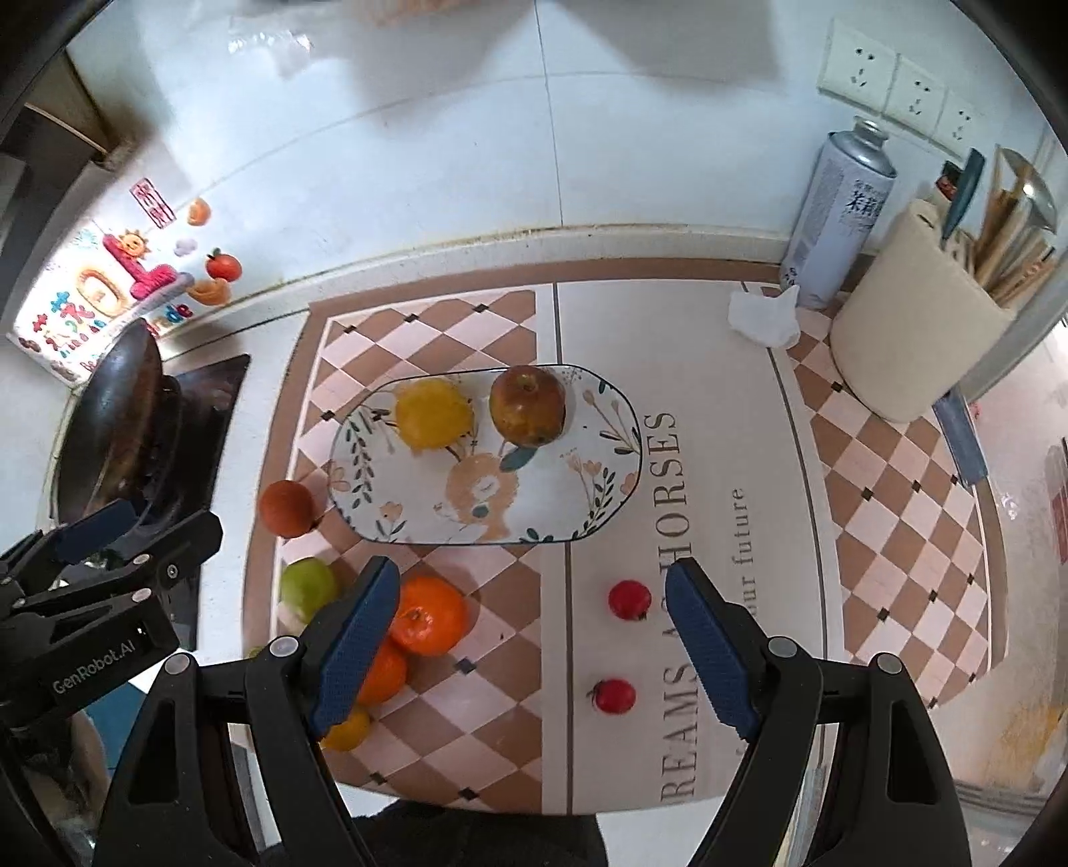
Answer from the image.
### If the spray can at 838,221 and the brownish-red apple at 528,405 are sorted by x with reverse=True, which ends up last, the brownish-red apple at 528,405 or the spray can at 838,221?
The brownish-red apple.

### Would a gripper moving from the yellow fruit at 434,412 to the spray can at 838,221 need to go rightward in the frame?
Yes.

